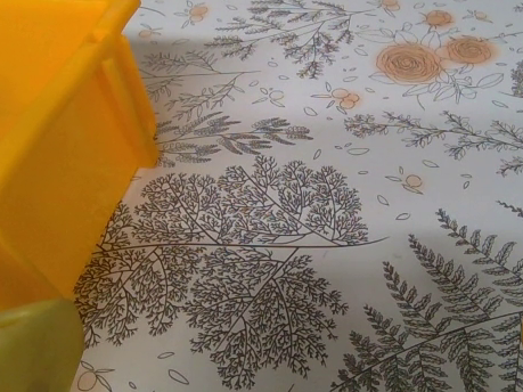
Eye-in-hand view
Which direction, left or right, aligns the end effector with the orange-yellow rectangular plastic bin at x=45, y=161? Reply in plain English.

Left, judging by the image.

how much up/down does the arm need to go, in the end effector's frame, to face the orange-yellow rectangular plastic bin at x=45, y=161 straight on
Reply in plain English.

The orange-yellow rectangular plastic bin at x=45, y=161 is 0.6 centimetres up.

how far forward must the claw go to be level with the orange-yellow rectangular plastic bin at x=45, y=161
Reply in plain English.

Roughly 6.2 centimetres.

